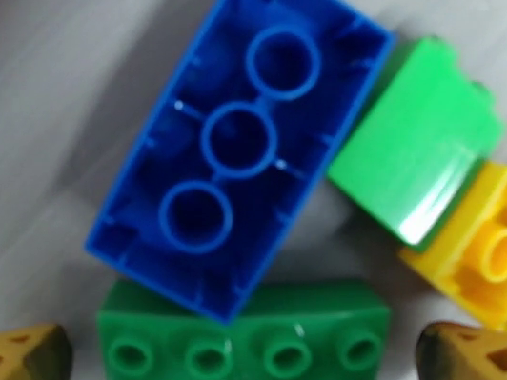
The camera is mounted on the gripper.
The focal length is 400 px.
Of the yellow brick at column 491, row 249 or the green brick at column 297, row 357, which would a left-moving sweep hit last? The green brick.
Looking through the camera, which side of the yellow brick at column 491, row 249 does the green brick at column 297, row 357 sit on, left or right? Left.
